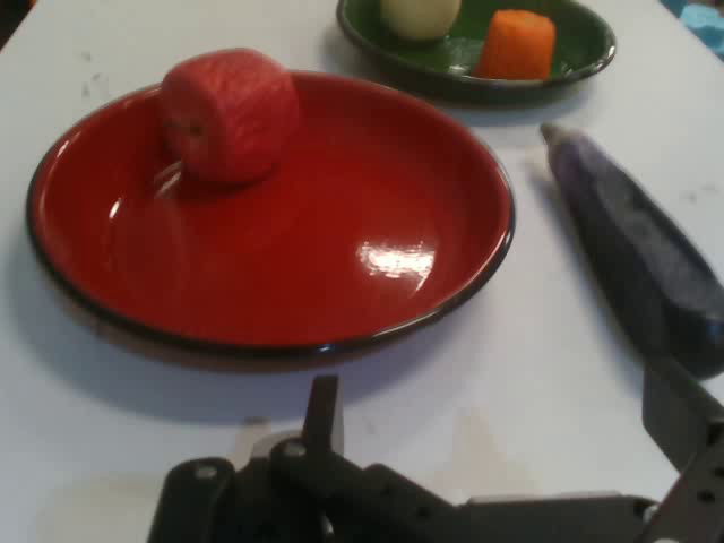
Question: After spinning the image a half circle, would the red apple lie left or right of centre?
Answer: right

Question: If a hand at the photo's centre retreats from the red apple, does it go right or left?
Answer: right

